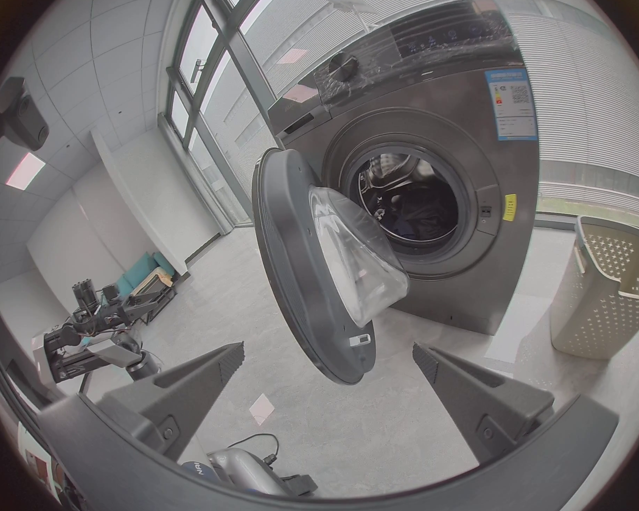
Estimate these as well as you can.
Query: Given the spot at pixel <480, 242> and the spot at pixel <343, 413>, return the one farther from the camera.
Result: the spot at pixel <343, 413>
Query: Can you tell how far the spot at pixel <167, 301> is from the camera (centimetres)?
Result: about 205.3 centimeters
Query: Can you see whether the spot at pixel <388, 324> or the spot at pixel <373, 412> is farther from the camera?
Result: the spot at pixel <388, 324>
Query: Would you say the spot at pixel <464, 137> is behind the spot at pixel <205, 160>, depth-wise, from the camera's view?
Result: no
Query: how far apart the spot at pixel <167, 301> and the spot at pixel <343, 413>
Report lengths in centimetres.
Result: about 270.1 centimeters
